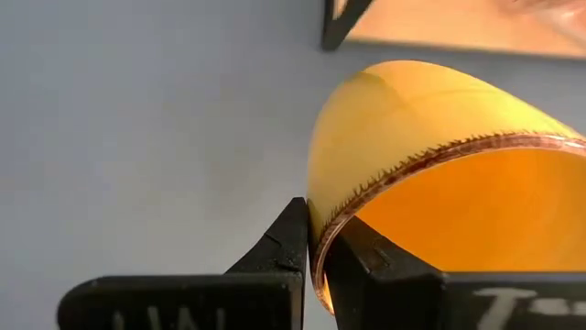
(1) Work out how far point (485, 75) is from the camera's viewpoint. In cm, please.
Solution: 23.3 cm.
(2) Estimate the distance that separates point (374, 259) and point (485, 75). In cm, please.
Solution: 23.5 cm.
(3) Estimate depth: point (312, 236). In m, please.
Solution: 0.086 m.
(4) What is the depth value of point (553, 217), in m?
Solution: 0.109 m.
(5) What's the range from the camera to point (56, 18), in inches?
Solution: 8.4 in.
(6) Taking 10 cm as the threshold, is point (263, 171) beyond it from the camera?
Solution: Yep.
